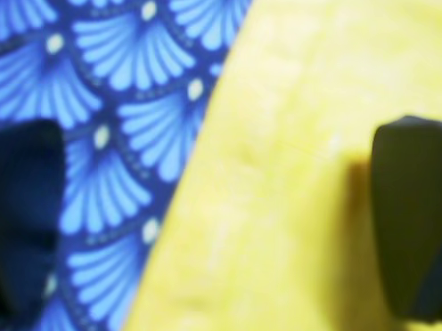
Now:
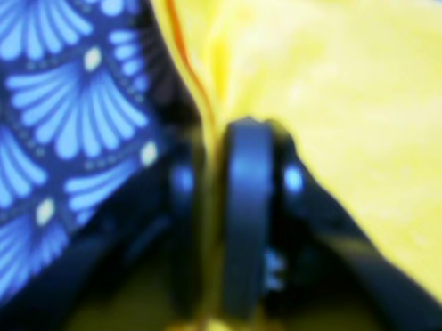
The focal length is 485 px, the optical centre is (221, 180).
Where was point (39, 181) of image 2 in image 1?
[144, 201]
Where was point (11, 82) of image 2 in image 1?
[122, 110]
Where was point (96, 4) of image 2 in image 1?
[197, 38]
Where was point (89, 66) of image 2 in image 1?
[192, 96]
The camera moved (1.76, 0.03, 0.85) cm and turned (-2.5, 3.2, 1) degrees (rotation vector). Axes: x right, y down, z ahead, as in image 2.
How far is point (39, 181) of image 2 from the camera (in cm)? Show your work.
Match in image 1: (144, 201)
Lens distortion: small
Without the rotation = (144, 201) rotated by (2.5, -3.2, -1) degrees = (116, 182)
Disparity in x = 116 - 39 = 77 px
Pixels from centre = 116 - 221 = -105 px
Depth = (focal length * move right - pixels from centre * move ahead) / disparity = (485 * 1.76 - (-105) * 0.85) / 77 = (853.6 - (-89.25)) / 77 = 942.85 / 77 = 12.2 cm
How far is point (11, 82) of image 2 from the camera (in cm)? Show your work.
Match in image 1: (122, 110)
Lens distortion: small
Without the rotation = (122, 110) rotated by (2.5, -3.2, -1) degrees = (91, 89)
Disparity in x = 91 - 11 = 80 px
Pixels from centre = 91 - 221 = -130 px
Depth = (focal length * move right - pixels from centre * move ahead) / disparity = (485 * 1.76 - (-130) * 0.85) / 80 = (853.6 - (-110.5)) / 80 = 964.1 / 80 = 12.1 cm
